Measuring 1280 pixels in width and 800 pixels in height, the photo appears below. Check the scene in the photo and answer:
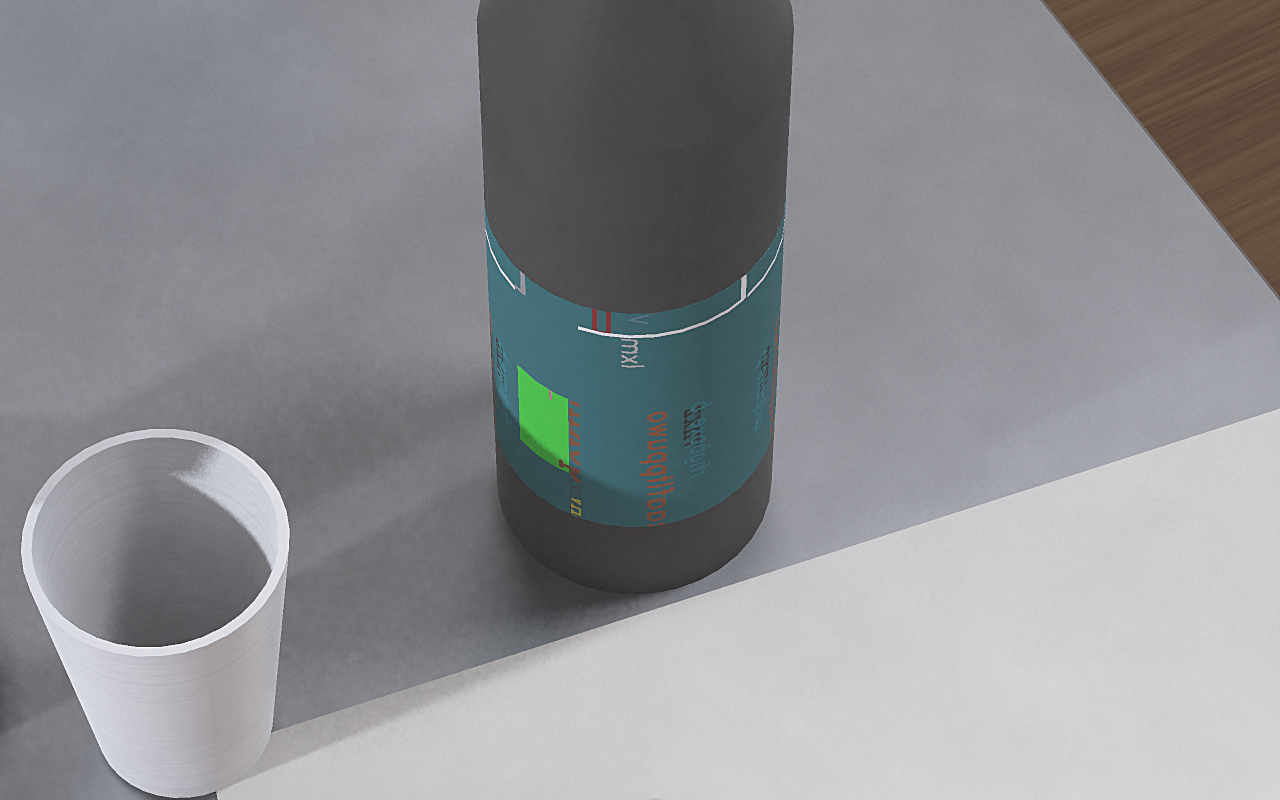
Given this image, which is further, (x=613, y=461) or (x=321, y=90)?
(x=321, y=90)

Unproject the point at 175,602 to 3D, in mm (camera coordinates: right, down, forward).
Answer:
(-142, 62, 1396)

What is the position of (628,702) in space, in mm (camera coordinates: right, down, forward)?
(-4, 93, 1407)

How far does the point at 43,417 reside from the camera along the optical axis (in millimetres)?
1467

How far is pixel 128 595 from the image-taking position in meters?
1.39

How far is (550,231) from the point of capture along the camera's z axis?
128.0 centimetres

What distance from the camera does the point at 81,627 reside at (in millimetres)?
1370

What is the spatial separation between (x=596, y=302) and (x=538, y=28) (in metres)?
0.10

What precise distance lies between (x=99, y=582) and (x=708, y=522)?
0.618ft

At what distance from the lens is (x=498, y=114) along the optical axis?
1259 mm

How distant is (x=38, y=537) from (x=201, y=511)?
58mm

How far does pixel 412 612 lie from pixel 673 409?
0.431 feet

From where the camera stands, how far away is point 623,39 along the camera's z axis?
1222 mm

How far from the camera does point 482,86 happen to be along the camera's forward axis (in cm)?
126.8

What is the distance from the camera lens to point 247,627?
1305mm

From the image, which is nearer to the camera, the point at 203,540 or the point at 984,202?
the point at 203,540

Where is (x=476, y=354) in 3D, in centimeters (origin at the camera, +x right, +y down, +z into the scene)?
(-5.3, -1.5, 148.1)

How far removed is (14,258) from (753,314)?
11.59 inches

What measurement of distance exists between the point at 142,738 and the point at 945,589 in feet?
0.85

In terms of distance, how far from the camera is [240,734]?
1.36 meters
